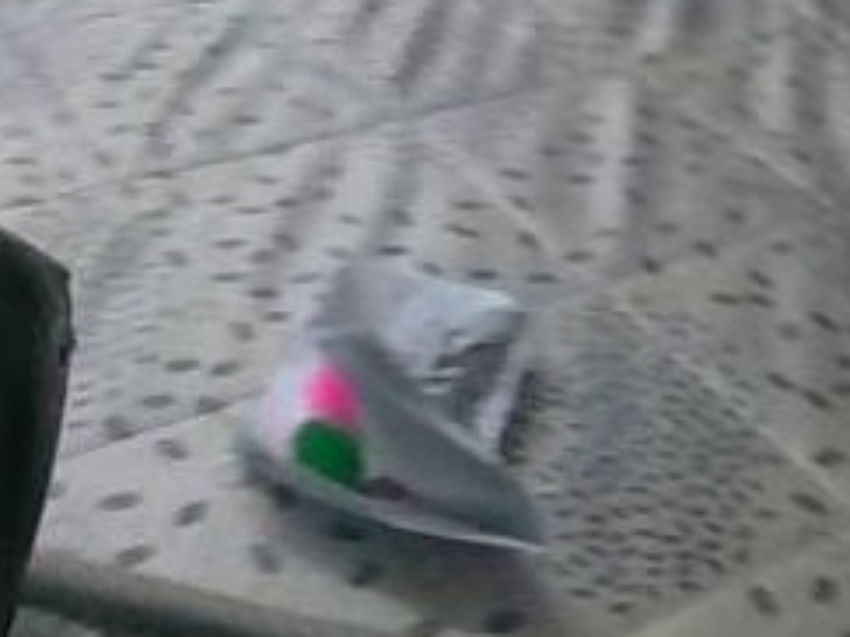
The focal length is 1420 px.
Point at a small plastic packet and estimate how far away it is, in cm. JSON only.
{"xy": [379, 421], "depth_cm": 31.2}
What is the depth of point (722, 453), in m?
0.347
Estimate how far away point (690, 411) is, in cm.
35.8
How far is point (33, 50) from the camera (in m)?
0.478
